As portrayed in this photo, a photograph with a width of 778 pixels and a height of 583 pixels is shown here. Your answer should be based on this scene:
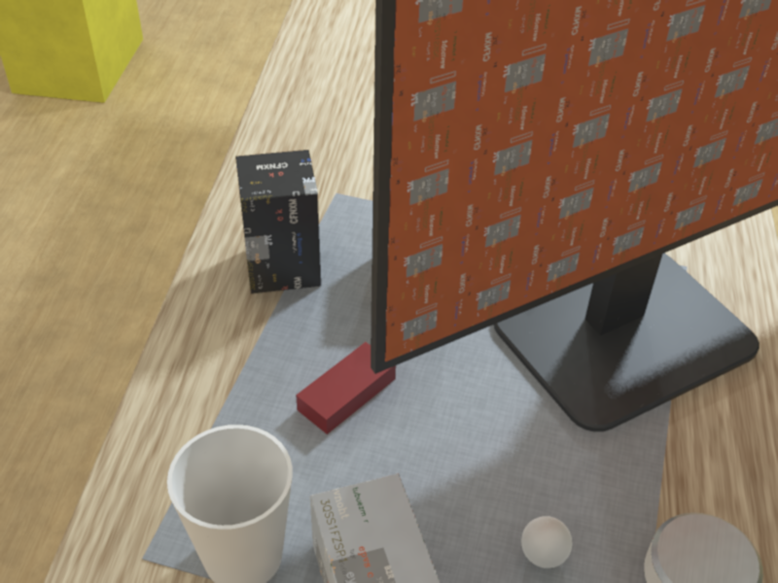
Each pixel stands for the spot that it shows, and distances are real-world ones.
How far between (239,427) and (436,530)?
192 millimetres

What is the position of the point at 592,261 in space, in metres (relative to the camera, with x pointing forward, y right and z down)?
(0.840, 0.174, -0.025)

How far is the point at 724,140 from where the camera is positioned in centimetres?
82.2

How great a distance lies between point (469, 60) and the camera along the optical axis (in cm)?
61.6

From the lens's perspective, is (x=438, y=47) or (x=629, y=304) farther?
(x=629, y=304)

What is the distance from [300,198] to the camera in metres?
0.918

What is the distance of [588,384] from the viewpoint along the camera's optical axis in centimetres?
90.8

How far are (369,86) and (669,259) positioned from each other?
45.9 cm

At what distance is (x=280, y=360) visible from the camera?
3.064ft

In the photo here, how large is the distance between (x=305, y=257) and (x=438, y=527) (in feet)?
1.003

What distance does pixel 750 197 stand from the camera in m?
0.906

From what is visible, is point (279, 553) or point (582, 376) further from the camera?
point (582, 376)

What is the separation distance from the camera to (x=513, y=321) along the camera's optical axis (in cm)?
96.3

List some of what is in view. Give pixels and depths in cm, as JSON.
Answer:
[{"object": "cup", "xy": [233, 494], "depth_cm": 78.2}, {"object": "ball", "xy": [547, 542], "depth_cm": 76.0}]

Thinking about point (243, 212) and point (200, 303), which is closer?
point (243, 212)

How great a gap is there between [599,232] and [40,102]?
5.940 ft

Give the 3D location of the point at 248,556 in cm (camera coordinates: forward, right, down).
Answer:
(71.8, -10.3, 19.4)

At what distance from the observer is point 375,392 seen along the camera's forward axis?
2.961 ft
